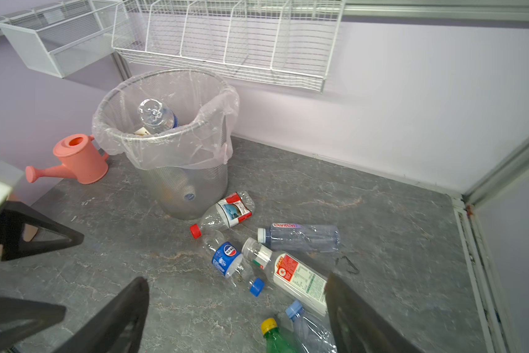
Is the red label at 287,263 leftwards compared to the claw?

no

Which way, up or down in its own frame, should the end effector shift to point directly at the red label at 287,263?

down

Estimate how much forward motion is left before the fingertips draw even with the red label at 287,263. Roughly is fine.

9 inches

